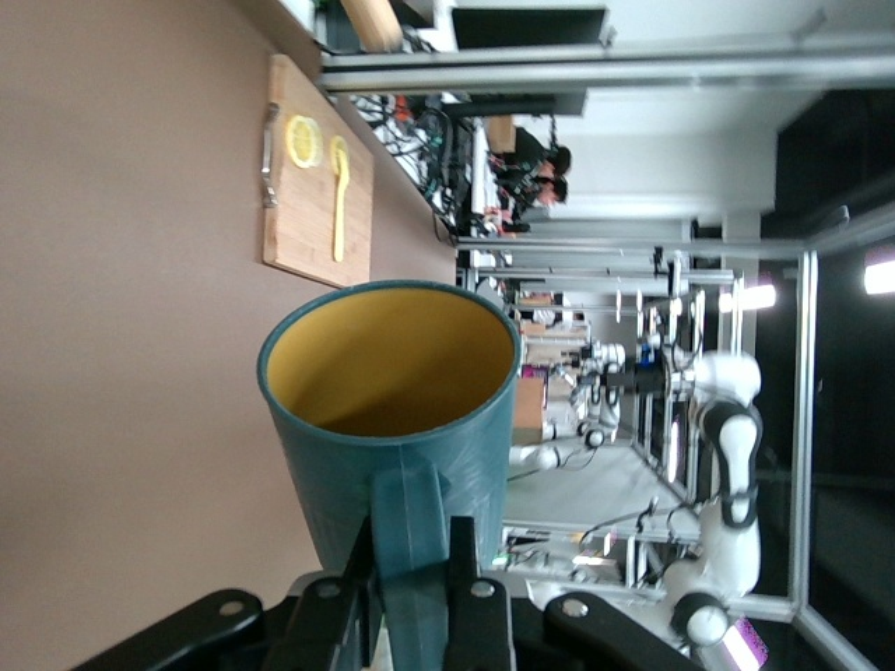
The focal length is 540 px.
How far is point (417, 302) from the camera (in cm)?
19.6
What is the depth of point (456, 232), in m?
1.825
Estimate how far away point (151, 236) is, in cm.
43.2
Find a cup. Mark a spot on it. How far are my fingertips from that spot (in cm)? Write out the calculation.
Where the fingertips would meet: at (417, 546), depth ≈ 16.4 cm
Cup: at (386, 378), depth ≈ 20.3 cm
Ahead = object depth - fingertip depth = 20.3 - 16.4 = 3.9 cm
Right of the fingertips ≈ -1.4 cm
Down from the fingertips ≈ -4.9 cm
Total distance = sqrt(ahead^2 + right^2 + down^2) = sqrt(3.9^2 + (-1.4)^2 + (-4.9)^2) = 6.4 cm
